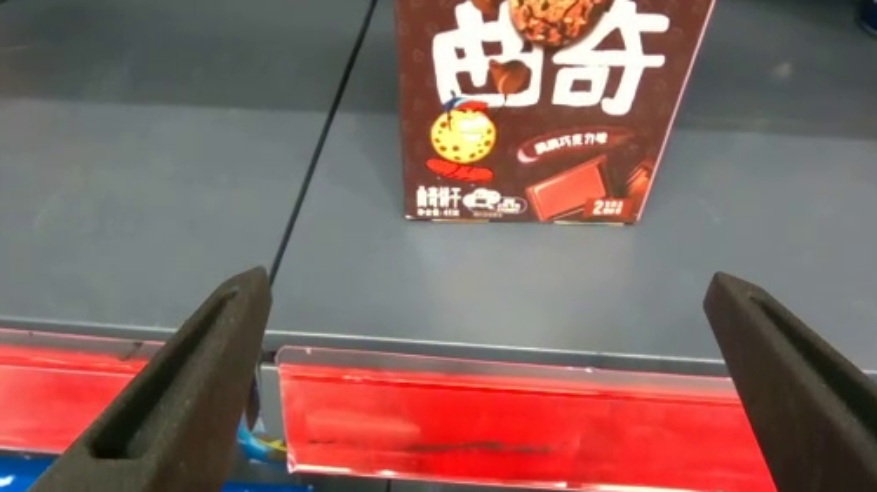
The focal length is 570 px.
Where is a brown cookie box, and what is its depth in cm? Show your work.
Pixel: (536, 120)
Opposite edges: (401, 108), (676, 108)
Apparent size = 676 - 401 = 275 px
Real size: about 8.7 cm
Depth = focal length * real size / apparent size = 570 * 8.7 / 275 = 18.0 cm
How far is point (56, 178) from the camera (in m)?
0.237
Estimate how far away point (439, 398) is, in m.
0.178
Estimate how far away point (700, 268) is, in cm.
20.6
